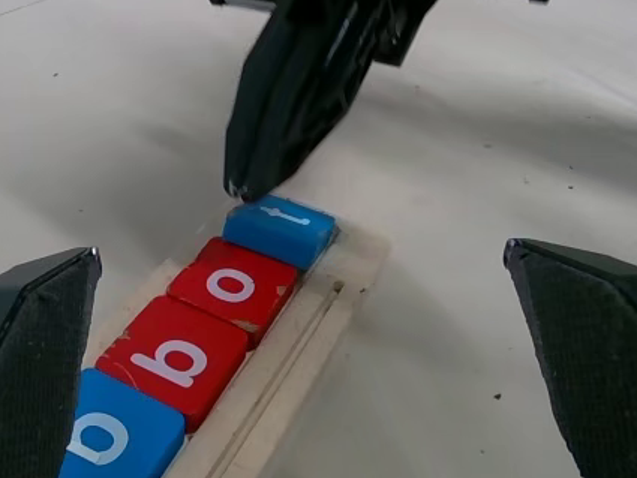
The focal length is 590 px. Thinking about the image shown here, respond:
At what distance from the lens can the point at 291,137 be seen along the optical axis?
0.172 metres

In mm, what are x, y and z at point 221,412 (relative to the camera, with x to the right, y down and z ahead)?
(-25, 45, 153)

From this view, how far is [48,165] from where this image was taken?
232 millimetres

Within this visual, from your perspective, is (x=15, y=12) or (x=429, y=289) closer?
(x=429, y=289)

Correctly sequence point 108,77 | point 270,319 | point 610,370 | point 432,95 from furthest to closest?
point 432,95 > point 108,77 > point 270,319 > point 610,370

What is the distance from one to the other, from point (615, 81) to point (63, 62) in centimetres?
33.4

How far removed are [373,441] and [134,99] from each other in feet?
0.659

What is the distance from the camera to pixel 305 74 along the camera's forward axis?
169 mm

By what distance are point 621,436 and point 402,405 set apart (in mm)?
97

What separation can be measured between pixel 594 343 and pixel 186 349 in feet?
0.347

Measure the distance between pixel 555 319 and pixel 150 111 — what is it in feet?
0.754

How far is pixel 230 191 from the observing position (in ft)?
0.569

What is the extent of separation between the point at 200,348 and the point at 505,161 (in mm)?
189

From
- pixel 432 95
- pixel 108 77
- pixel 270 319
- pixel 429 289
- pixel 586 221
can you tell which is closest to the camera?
pixel 270 319

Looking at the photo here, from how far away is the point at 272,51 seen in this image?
17.4 cm

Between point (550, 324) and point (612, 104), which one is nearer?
point (550, 324)

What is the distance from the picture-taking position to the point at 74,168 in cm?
23.3

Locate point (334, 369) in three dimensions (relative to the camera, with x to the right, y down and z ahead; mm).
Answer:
(5, 38, 177)

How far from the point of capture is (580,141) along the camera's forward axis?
0.319 meters

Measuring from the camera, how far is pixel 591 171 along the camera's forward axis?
11.59 inches

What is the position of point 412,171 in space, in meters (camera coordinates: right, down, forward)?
(0.041, -0.030, 0.268)

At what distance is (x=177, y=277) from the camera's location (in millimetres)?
176

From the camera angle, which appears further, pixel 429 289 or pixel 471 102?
pixel 471 102
